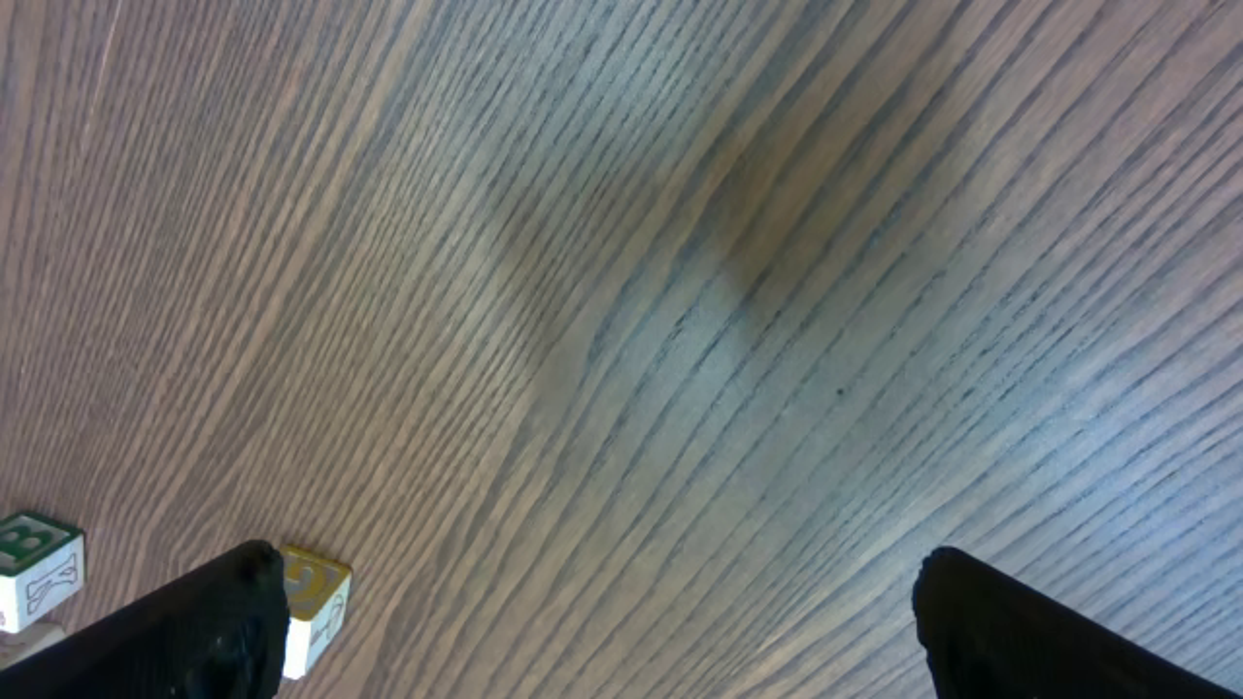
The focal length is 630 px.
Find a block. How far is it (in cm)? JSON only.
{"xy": [41, 542], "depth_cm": 25.8}
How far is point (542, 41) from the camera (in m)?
0.172
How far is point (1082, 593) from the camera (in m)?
0.204
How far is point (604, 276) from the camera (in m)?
0.192
